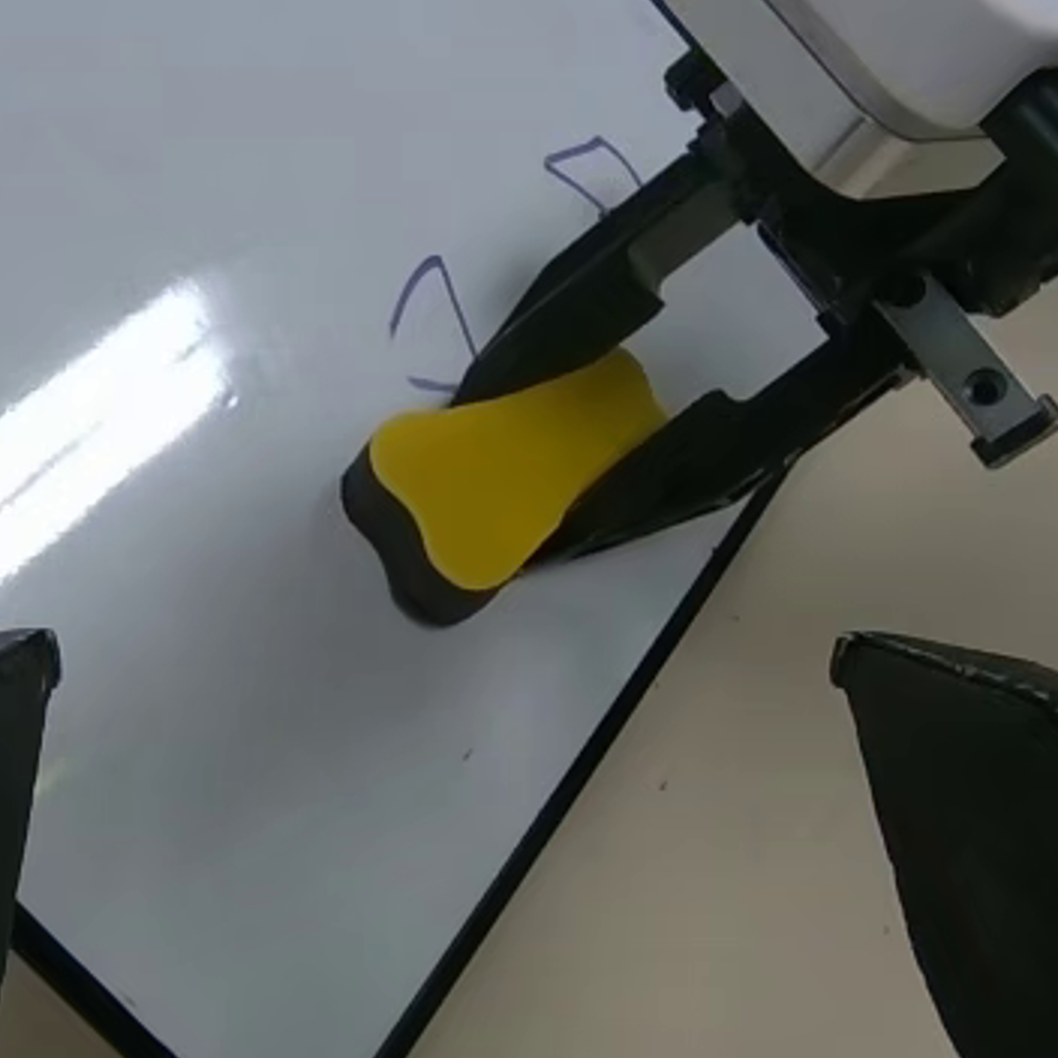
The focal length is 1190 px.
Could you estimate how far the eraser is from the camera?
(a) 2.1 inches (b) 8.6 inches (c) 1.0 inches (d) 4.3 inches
b
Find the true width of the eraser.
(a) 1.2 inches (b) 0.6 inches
a
